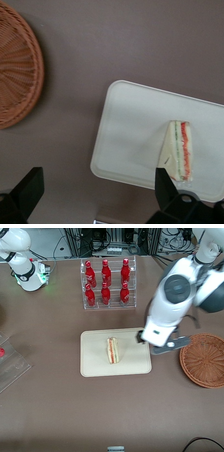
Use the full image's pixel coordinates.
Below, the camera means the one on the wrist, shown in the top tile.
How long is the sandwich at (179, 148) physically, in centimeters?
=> around 14.4 centimetres
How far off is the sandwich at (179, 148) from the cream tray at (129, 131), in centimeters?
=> around 12.9 centimetres
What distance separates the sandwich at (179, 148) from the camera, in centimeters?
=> around 43.5 centimetres
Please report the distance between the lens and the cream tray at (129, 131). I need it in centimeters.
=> around 48.9 centimetres
